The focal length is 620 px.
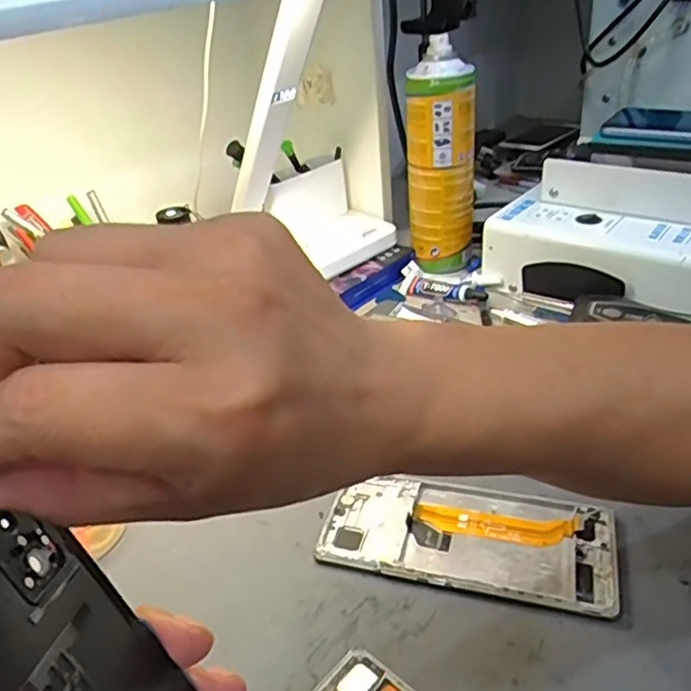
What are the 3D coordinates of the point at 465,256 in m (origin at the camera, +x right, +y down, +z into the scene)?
(0.128, -0.095, 0.664)

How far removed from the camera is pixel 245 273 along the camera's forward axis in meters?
0.138

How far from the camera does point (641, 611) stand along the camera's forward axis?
30.9 centimetres

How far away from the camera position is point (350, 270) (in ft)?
2.070

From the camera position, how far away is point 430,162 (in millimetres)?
610

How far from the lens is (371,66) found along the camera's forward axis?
24.90 inches

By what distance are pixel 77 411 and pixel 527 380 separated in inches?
5.49

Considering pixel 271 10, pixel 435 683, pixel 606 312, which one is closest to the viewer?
pixel 435 683

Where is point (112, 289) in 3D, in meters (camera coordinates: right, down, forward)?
(-0.048, -0.011, 0.128)

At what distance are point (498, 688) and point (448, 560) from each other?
73 millimetres

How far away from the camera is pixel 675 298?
48.7 cm

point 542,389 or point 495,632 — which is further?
point 495,632

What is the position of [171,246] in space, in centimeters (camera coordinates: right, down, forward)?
(-4.0, -2.3, 14.2)

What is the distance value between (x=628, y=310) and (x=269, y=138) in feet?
1.092

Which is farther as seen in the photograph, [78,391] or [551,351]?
[551,351]

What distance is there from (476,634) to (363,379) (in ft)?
0.656

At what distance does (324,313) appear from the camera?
16.2 cm

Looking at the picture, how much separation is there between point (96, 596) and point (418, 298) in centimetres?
47.5

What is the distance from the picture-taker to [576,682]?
0.283 m

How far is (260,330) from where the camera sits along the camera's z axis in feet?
0.435

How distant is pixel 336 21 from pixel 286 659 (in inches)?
23.14

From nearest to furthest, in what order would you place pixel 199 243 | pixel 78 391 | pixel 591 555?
1. pixel 78 391
2. pixel 199 243
3. pixel 591 555

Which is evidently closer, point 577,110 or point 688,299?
point 688,299
